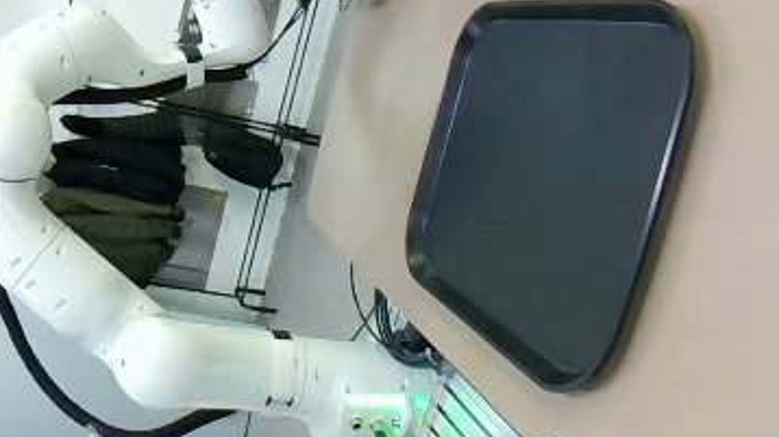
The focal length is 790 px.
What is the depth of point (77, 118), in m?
4.008
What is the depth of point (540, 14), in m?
0.602
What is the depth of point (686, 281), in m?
0.411
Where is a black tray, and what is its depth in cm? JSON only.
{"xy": [569, 94], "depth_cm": 55.3}
